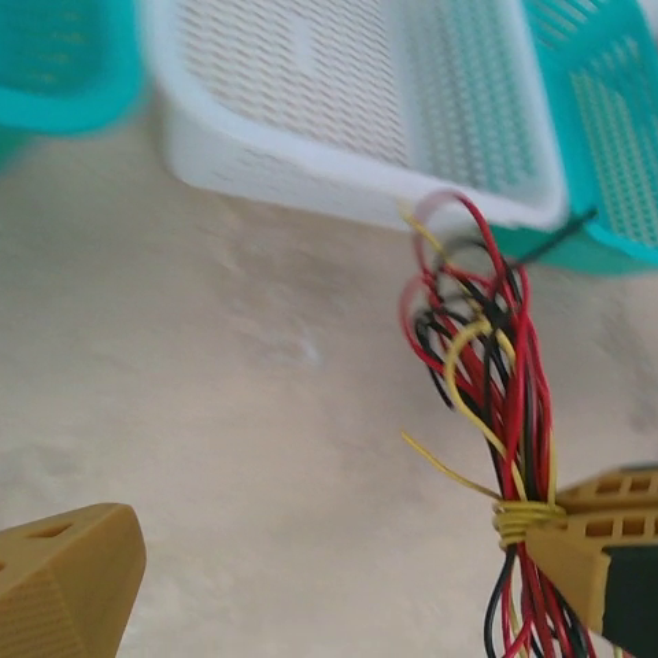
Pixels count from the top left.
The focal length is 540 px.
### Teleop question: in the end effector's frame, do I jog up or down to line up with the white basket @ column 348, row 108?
up

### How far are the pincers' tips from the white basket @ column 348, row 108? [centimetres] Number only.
36.4

